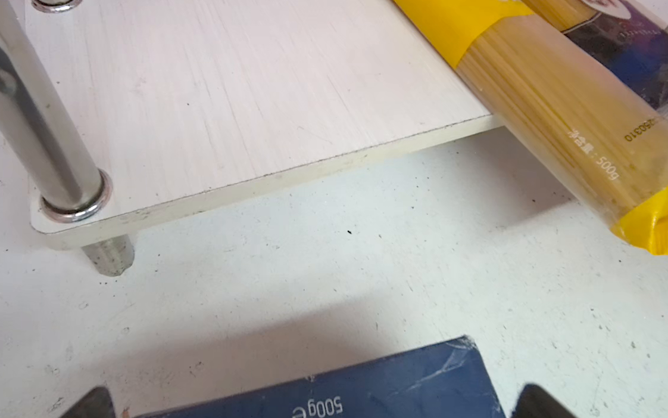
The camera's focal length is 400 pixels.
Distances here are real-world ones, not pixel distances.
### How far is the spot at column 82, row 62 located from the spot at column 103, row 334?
5.9 in

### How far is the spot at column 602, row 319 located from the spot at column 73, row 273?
12.9 in

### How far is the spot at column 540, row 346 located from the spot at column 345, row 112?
6.9 in

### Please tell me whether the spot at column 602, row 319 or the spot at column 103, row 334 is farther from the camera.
The spot at column 602, row 319

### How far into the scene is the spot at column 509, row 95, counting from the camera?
9.8 in

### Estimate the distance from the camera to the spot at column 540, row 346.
9.9 in

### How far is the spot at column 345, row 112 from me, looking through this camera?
9.5 in

